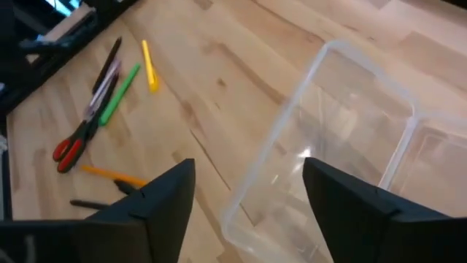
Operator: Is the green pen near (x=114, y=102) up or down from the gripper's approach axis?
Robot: down
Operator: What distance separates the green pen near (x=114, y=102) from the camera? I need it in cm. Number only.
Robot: 44.5
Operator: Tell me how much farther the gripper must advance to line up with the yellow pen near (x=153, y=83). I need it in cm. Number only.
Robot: 33.4
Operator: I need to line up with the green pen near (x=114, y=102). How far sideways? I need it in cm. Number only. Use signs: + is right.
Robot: -23.4
